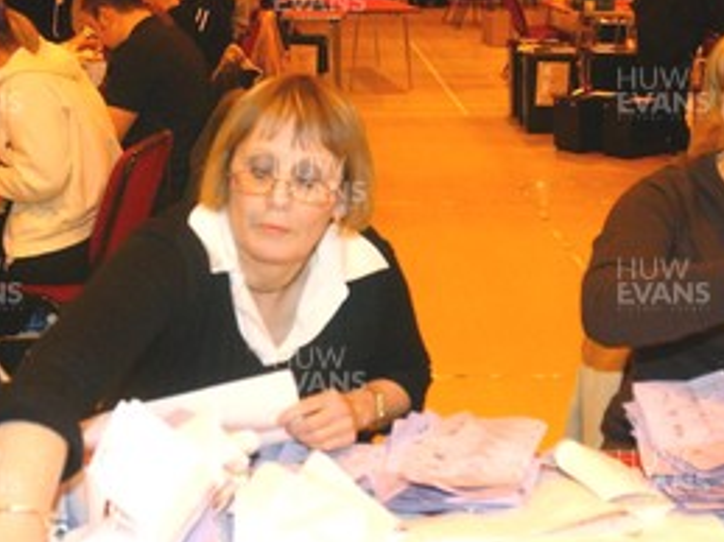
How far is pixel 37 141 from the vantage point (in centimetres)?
337

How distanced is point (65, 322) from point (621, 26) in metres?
8.90

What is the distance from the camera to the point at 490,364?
14.1ft

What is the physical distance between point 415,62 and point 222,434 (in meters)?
11.7

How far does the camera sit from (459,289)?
515 cm

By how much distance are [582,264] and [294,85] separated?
3755 millimetres

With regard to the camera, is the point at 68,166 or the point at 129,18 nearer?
the point at 68,166

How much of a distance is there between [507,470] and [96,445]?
0.55 m

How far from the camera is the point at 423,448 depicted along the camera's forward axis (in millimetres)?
1627

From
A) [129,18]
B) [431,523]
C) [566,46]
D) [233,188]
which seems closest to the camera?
[431,523]

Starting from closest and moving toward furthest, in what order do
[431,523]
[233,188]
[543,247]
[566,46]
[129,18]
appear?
[431,523], [233,188], [129,18], [543,247], [566,46]

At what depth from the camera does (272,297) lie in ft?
6.54

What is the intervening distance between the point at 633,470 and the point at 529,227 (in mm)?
4525

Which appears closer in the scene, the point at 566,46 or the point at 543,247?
the point at 543,247

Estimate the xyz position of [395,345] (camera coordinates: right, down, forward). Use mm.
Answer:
(62, 138, 2145)

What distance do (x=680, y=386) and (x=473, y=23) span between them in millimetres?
16295

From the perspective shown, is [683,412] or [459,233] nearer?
[683,412]

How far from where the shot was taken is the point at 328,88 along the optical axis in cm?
192

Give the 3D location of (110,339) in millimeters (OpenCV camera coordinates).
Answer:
(-343, 94, 1572)

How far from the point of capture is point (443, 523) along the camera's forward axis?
146 centimetres

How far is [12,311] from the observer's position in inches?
134

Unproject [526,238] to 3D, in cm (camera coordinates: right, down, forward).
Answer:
(84, -16, 591)

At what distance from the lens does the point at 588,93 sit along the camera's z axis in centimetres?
805
